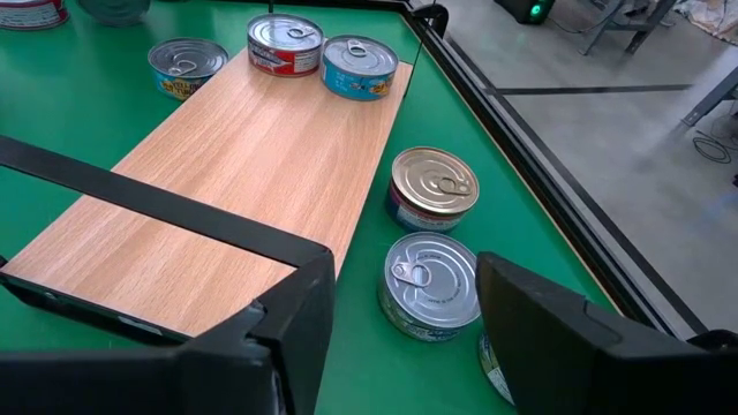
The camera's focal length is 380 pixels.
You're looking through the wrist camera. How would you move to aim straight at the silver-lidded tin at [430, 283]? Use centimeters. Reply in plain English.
Just 4.1 cm right and 10.6 cm down.

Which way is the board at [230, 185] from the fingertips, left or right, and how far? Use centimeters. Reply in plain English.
12.0 cm left, roughly.

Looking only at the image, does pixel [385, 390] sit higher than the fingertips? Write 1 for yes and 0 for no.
0.

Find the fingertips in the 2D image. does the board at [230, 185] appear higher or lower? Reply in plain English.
In the 2D image, the board at [230, 185] appears higher than the fingertips.

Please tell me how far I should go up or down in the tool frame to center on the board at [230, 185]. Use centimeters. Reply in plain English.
It's 3.3 cm down.

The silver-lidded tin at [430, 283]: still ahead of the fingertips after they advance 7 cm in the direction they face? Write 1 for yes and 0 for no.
1

